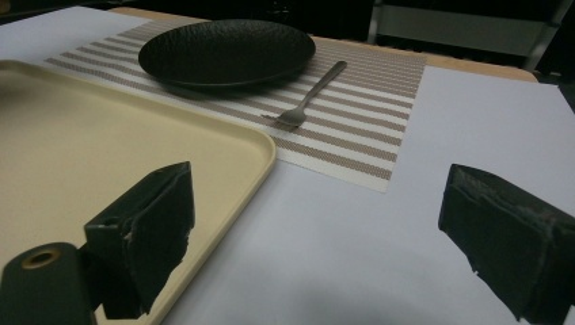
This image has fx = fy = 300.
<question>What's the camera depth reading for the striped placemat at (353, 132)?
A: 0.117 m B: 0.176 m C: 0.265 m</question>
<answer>C: 0.265 m</answer>
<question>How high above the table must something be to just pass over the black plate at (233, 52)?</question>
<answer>0.022 m.</answer>
